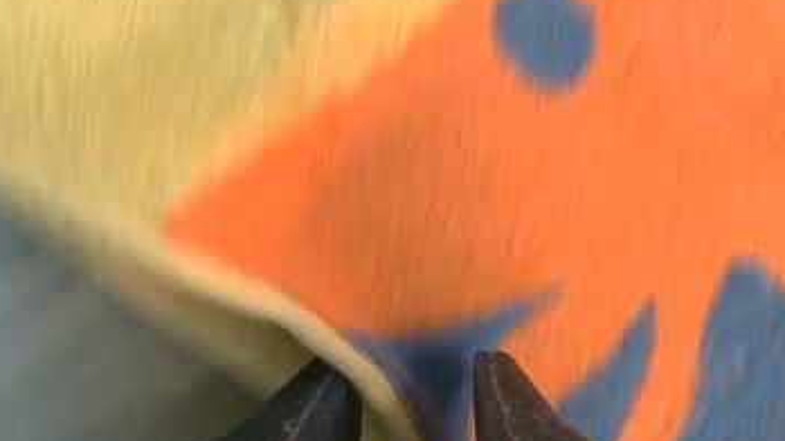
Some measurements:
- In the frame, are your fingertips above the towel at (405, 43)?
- No.
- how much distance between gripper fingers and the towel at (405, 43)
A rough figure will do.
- The towel at (405, 43) is 5 centimetres away.
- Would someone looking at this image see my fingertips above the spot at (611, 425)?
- Yes.
